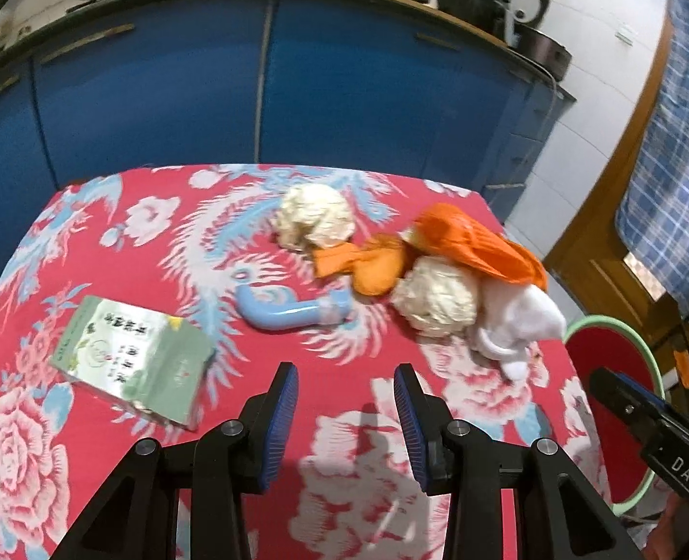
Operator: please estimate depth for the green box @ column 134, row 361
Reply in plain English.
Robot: Estimated at 12.8 cm.
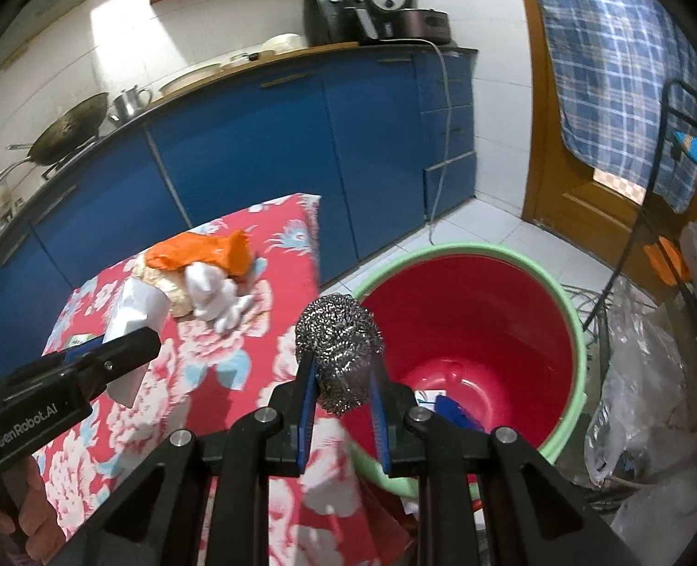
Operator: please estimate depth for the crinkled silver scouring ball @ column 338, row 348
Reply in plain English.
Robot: Estimated at 11.6 cm.
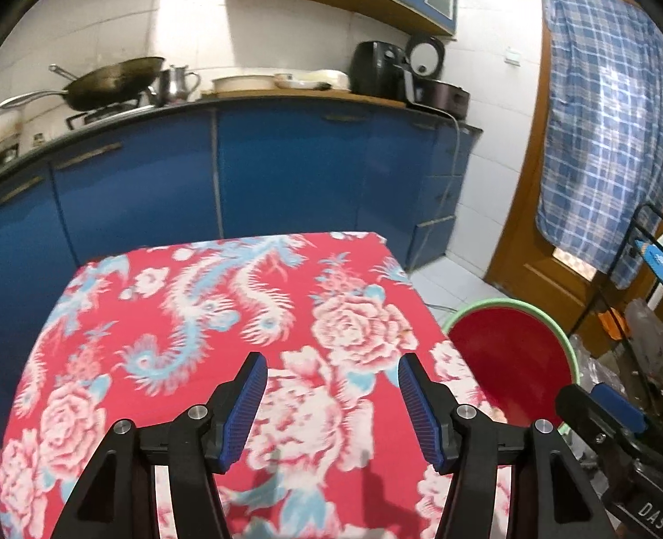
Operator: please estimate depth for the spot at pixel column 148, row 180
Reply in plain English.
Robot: Estimated at 47.5 cm.
